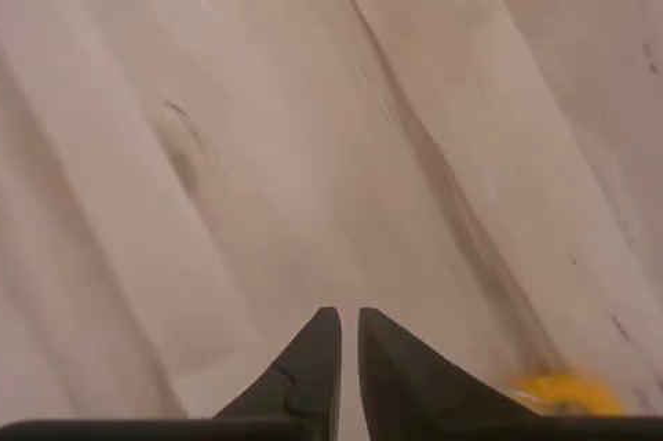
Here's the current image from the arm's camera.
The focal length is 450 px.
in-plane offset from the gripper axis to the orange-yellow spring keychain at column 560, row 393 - 85mm to the right, 53mm down.
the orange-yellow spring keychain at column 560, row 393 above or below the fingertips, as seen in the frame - Below.
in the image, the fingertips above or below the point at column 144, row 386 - Above.
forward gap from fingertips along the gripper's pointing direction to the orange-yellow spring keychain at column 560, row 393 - 42mm.
